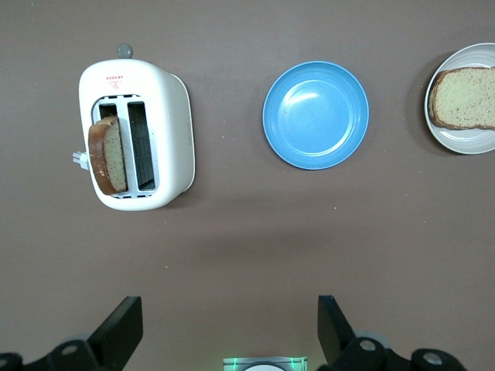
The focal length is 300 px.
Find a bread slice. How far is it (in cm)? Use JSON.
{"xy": [104, 138], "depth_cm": 38.9}
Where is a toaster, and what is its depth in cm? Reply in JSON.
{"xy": [133, 90], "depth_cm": 41.9}
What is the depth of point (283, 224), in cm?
62.4
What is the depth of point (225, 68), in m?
0.563
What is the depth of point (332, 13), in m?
0.540
